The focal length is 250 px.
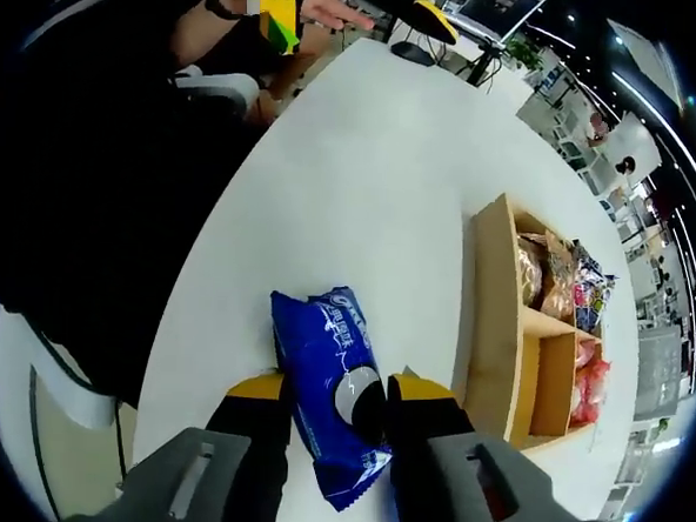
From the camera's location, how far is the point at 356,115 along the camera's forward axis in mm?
234

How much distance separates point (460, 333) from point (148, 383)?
8.49 inches

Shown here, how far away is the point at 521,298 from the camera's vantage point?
0.440 ft

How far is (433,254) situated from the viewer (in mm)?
186

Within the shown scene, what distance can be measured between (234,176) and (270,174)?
29 millimetres

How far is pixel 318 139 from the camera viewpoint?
0.204m

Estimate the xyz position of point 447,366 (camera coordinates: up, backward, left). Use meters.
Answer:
(-0.074, -0.154, -0.071)

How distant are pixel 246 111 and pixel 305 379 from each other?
472mm

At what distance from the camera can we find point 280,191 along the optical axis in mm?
173

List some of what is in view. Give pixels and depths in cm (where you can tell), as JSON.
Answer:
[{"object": "wooden divided tray", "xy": [492, 318], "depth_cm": 15.3}, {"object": "white table", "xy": [368, 178], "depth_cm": 20.0}, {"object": "blue Oreo packet", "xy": [332, 370], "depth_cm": 9.2}, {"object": "red packet", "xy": [593, 382]}]

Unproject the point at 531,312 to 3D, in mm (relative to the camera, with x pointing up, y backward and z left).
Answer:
(-35, -135, -129)

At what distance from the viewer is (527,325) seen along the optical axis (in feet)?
0.500

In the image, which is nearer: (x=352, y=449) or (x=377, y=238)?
(x=352, y=449)

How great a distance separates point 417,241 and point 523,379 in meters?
0.159

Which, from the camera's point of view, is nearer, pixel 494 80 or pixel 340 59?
pixel 340 59

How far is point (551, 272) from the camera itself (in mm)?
148

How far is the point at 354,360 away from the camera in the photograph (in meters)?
0.098
